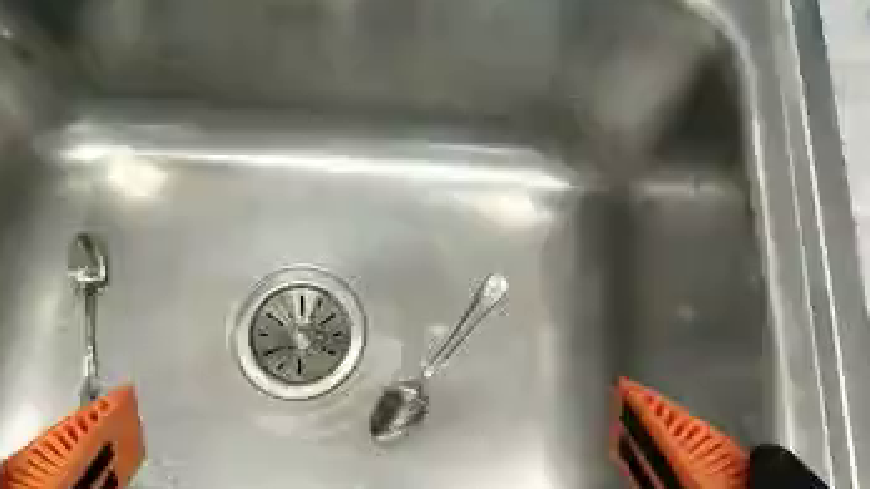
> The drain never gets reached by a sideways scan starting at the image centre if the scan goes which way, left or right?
right
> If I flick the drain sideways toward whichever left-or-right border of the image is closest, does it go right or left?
left
